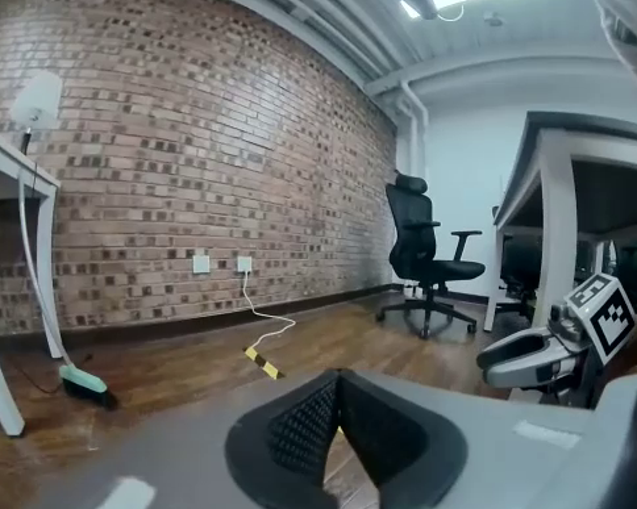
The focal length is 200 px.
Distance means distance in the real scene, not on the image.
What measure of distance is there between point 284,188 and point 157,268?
0.924 metres

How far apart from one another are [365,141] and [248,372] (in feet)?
7.461

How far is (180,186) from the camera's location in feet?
3.017

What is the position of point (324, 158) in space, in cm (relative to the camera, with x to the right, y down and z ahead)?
(4.0, -81.3, 160.0)

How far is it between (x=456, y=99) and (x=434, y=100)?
0.930 ft

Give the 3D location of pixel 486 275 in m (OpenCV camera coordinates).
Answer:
(1.791, 0.201, 1.695)

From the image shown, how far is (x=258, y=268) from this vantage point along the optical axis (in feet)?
4.105

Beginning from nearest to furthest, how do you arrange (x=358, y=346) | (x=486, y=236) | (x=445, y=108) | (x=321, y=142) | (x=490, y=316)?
1. (x=358, y=346)
2. (x=490, y=316)
3. (x=321, y=142)
4. (x=486, y=236)
5. (x=445, y=108)

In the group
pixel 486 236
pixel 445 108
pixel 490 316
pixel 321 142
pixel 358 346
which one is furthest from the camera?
pixel 445 108

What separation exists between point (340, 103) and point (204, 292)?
1995 millimetres

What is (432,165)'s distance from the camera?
6.916ft

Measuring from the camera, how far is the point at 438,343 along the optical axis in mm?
912

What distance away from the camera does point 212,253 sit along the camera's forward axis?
3.461ft

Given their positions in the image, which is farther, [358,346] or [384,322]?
[384,322]

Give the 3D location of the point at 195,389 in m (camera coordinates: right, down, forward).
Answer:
(-0.425, 0.445, 0.531)

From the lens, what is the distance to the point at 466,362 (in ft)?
2.283

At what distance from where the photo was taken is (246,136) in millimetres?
1142

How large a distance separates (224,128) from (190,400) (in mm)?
1334

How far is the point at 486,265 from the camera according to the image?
1695 millimetres

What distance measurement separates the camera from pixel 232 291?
1.135 metres

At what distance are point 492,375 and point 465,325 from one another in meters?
1.387

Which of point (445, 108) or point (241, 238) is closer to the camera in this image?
point (241, 238)
